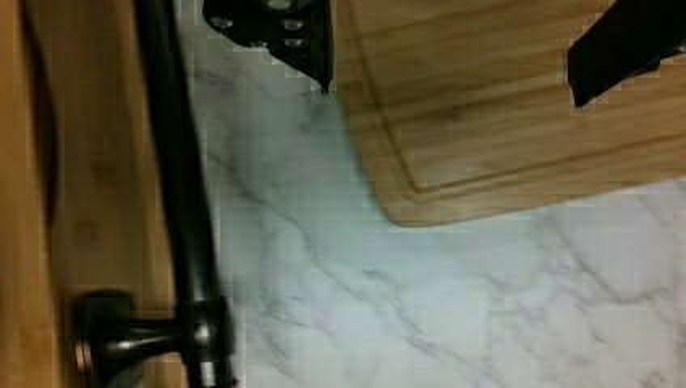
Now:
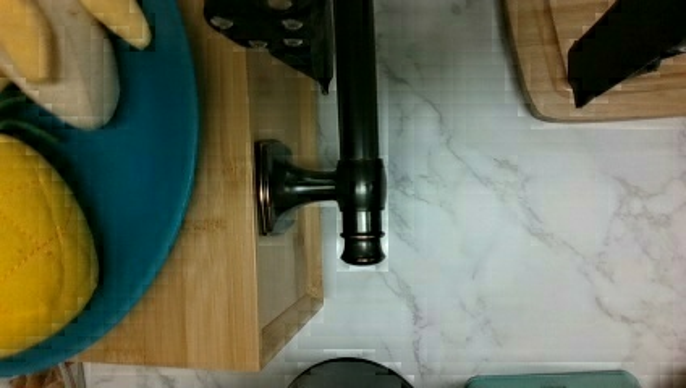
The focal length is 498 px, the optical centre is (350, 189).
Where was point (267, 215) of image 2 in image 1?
[90, 384]
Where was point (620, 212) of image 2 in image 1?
[496, 311]
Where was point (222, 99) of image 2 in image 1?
[16, 260]
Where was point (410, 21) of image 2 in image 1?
[263, 143]
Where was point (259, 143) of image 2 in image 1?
[76, 299]
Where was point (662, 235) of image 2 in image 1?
[540, 329]
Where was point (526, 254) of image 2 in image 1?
[412, 369]
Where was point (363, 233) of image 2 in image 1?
[210, 386]
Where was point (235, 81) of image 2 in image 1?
[30, 239]
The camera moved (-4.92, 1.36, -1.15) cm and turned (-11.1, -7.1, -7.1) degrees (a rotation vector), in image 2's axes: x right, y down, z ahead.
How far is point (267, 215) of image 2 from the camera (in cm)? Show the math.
Same point in image 1: (90, 384)
Lens distortion: small
Without the rotation = (90, 384) rotated by (11.1, 7.1, 7.1) degrees = (160, 246)
Parallax in x = 160 − 267 = -107 px
Pixels from centre = 160 − 350 = -190 px
Depth = (focal length × move right − pixels from centre × move ahead) / parallax = (498 × (-4.92) − (-190) × (-1.15)) / (-107) = (-2450.16 − 218.5) / (-107) = -2668.66 / (-107) = 24.9 cm
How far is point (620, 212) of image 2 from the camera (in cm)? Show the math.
Same point in image 1: (496, 311)
Lens distortion: small
Without the rotation = (496, 311) rotated by (11.1, 7.1, 7.1) degrees = (549, 236)
Parallax in x = 549 − 620 = -71 px
Pixels from centre = 549 − 350 = 199 px
Depth = (focal length × move right − pixels from centre × move ahead) / parallax = (498 × (-4.92) − 199 × (-1.15)) / (-71) = (-2450.16 − (-228.85)) / (-71) = -2221.31 / (-71) = 31.3 cm
